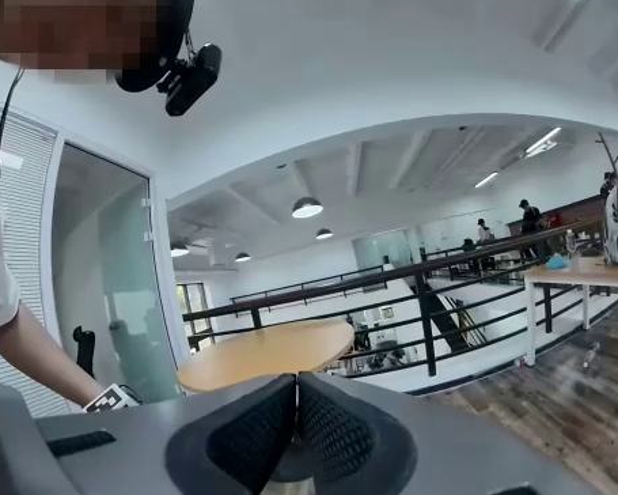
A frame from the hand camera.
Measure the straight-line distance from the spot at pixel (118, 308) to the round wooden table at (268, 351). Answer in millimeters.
Looks like 1804 mm.
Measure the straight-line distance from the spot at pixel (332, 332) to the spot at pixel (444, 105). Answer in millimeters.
Looks like 2167 mm.
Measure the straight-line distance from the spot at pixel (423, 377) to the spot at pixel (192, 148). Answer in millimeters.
Looks like 3042 mm.
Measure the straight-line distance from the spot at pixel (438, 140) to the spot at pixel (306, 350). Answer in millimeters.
Looks like 5872 mm.
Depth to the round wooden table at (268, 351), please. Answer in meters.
The round wooden table at (268, 351) sits about 0.964 m away.
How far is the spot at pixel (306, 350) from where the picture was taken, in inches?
Depth: 34.6 in.
